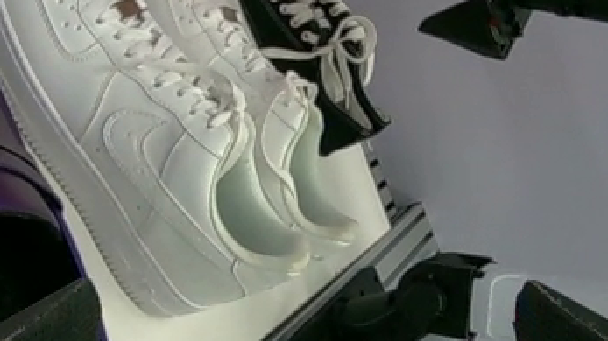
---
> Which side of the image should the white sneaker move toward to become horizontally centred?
Right.
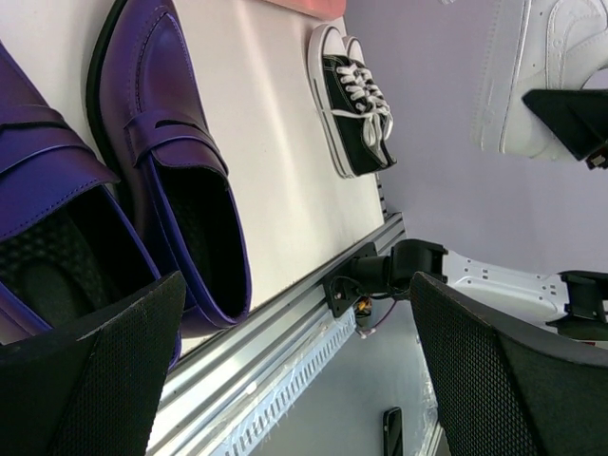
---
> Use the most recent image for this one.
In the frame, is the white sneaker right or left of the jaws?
Right.
